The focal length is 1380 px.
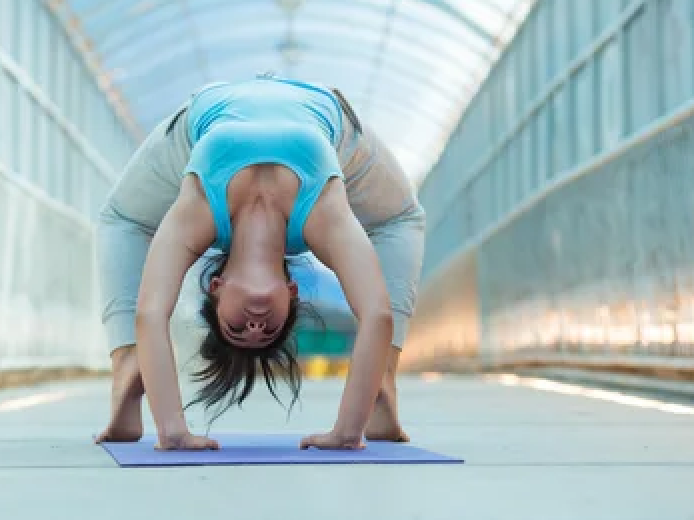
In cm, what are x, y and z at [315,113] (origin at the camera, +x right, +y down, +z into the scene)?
(-11, -52, 489)

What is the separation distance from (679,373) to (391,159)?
14.4 ft

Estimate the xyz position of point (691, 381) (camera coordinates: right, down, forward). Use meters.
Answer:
(2.20, 0.78, 9.01)

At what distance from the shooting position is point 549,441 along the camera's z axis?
5.12m

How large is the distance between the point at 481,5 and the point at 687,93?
9741mm

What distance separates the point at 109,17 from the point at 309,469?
17.9 meters

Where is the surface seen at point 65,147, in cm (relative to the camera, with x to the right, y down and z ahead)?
(-411, -165, 1998)

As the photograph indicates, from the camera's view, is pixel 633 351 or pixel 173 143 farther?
pixel 633 351

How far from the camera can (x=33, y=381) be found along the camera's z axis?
14426mm

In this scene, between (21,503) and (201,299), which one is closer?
(21,503)

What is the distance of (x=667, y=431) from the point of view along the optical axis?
18.4ft

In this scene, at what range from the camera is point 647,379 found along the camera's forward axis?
10287 mm

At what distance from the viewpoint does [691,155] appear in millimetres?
8860

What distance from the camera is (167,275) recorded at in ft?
14.7

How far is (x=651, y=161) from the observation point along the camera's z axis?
9955mm

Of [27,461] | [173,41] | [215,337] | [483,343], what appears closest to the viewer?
[27,461]

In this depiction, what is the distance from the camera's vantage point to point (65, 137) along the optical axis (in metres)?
20.0

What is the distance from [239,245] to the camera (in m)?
4.47

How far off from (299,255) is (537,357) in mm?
10722

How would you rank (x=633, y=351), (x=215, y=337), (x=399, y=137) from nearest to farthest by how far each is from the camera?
(x=215, y=337), (x=633, y=351), (x=399, y=137)

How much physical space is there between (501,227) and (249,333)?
13.6 m

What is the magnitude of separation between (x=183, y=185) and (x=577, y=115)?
12.3 metres
